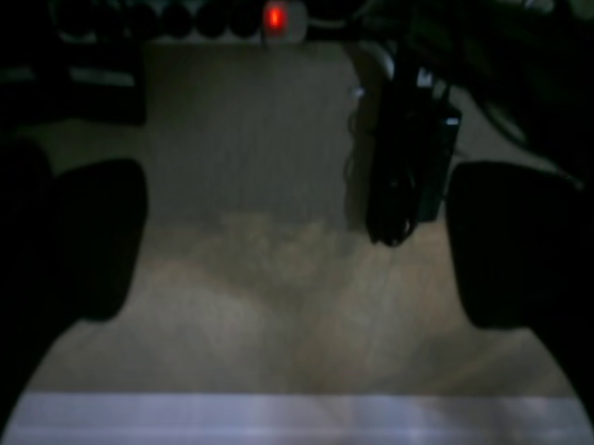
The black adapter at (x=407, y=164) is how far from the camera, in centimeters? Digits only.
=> 60.4
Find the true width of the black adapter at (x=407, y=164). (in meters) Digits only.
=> 0.079
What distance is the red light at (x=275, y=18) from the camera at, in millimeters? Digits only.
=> 457
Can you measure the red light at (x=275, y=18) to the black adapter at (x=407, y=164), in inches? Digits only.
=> 11.4
